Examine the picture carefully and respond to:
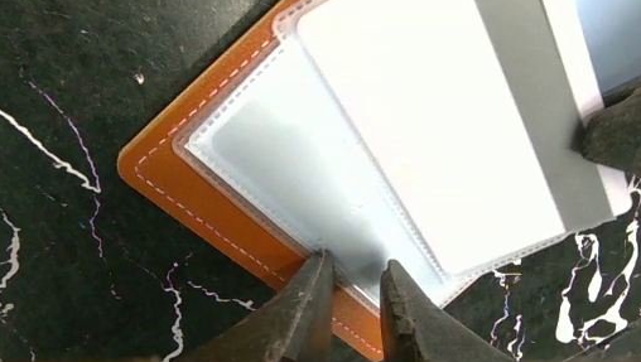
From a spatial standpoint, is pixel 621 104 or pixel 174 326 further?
pixel 174 326

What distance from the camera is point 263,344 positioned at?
0.085 m

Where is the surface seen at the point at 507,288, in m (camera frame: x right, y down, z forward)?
(0.066, 0.038, 0.186)

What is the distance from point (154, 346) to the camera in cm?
14.4

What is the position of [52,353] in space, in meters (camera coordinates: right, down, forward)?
(-0.065, 0.042, 0.135)

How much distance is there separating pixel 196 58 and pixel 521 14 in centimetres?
7.1

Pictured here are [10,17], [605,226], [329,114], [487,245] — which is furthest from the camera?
[605,226]

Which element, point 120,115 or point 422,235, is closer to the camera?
point 120,115

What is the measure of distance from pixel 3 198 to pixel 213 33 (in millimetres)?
56

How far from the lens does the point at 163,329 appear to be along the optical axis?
0.471ft

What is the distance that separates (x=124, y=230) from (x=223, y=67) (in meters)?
0.044

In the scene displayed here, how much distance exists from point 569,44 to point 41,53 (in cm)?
11.1

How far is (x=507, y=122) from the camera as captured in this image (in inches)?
5.10

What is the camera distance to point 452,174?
137mm

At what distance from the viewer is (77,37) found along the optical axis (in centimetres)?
11.0

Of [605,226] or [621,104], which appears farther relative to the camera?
[605,226]

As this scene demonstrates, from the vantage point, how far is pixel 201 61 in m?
0.120

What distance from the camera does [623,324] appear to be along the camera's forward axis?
22.4cm

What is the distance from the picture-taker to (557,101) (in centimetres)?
12.6

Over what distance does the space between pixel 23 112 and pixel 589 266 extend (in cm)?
18.8

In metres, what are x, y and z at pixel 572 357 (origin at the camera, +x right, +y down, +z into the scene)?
(0.107, 0.075, 0.220)

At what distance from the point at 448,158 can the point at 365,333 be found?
62 millimetres

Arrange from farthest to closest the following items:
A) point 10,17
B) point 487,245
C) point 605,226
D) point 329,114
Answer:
point 605,226
point 487,245
point 329,114
point 10,17
